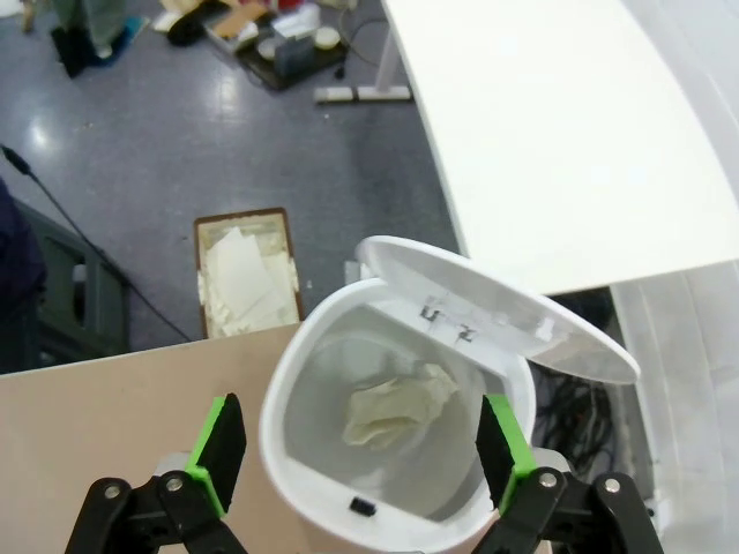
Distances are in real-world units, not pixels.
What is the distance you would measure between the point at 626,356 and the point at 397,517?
0.441 ft

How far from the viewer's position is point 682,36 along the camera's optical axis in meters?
0.753

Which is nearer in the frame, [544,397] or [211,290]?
[211,290]

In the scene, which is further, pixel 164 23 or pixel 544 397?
pixel 164 23

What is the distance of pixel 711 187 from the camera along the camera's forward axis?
0.519m

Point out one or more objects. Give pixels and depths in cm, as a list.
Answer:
- open white bin (400, 426): 24.7 cm

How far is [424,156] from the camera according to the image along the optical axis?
1.460 meters

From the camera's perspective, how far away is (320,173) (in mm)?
1360

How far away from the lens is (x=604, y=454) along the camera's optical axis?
1234 mm

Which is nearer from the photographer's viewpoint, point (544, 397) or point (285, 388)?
point (285, 388)

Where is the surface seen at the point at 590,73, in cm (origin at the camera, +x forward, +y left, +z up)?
(52.1, -33.8, 32.9)

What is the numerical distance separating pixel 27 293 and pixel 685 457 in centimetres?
175.6

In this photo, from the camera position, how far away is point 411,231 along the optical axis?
1355 mm

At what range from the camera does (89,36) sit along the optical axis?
124.9 cm

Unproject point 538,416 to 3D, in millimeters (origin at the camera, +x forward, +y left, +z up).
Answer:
(1233, -543, -408)

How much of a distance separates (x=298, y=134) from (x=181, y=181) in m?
0.433

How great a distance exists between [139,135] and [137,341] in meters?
0.734

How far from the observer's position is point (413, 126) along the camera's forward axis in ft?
4.903
